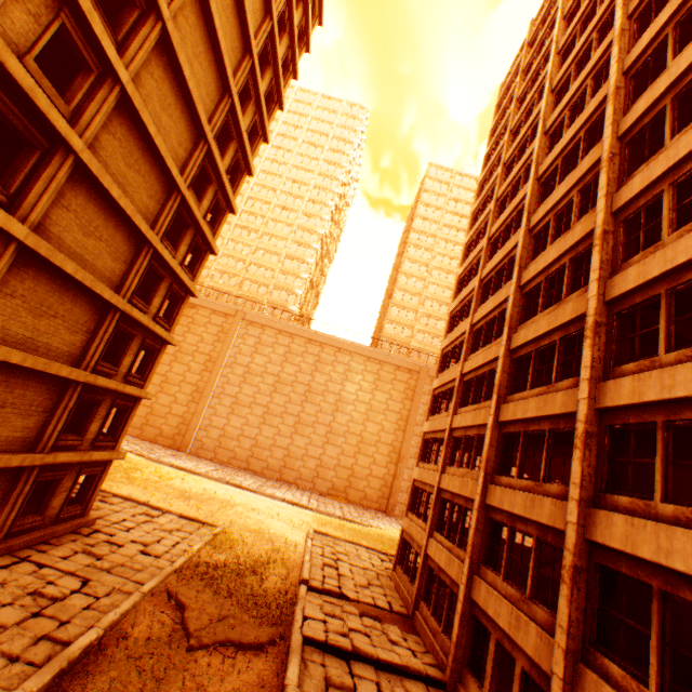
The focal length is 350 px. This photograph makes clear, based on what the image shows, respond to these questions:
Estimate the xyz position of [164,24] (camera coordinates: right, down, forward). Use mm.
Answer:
(-6236, -11076, 11914)

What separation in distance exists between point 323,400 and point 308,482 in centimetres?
968

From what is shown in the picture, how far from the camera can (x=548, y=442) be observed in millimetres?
10281

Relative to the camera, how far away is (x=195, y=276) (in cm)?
1980

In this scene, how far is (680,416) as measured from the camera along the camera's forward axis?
260 inches

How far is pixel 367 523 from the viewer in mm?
30422

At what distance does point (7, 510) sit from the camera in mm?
11672

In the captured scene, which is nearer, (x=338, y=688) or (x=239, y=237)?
(x=338, y=688)

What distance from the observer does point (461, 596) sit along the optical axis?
38.9 ft

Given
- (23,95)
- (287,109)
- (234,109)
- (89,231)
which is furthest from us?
(287,109)

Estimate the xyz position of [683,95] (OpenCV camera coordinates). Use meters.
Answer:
(9.62, -7.13, 9.85)

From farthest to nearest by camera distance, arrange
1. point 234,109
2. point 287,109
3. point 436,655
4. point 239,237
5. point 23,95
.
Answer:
point 287,109 > point 239,237 > point 234,109 > point 436,655 > point 23,95

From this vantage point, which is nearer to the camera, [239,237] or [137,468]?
[137,468]

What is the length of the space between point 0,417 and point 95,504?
11.0 metres

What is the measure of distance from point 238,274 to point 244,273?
1.07 metres

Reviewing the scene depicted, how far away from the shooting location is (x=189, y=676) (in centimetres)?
894

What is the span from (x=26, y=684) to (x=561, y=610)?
11.5 metres

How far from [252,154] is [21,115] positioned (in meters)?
15.4

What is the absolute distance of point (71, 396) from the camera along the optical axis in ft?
42.7

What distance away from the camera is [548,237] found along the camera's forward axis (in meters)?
14.0

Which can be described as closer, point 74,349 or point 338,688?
point 338,688

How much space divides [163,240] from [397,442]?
34.5m

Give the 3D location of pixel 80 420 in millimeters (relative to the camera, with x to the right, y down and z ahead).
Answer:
(-13306, 3713, 17344)
